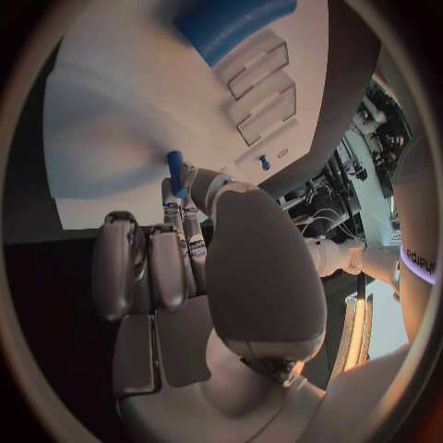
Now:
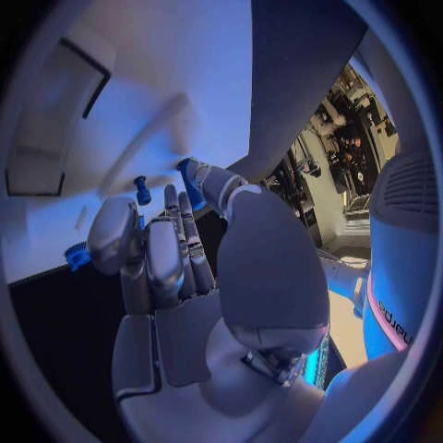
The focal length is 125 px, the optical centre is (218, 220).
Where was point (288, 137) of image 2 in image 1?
[335, 138]
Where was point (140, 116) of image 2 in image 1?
[281, 123]
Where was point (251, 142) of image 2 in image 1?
[313, 143]
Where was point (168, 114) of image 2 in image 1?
[289, 125]
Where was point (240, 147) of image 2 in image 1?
[306, 145]
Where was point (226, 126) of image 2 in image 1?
[304, 133]
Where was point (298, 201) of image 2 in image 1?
[345, 197]
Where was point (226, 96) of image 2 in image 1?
[309, 118]
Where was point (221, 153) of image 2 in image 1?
[297, 149]
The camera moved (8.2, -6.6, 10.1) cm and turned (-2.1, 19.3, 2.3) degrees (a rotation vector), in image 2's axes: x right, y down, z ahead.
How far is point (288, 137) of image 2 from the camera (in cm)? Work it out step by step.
Match in image 1: (335, 138)
Lens distortion: too large to triangulate
Depth ≈ 22.6 cm
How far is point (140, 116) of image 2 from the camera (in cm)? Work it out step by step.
Match in image 1: (281, 123)
Lens distortion: too large to triangulate
Depth ≈ 6.0 cm
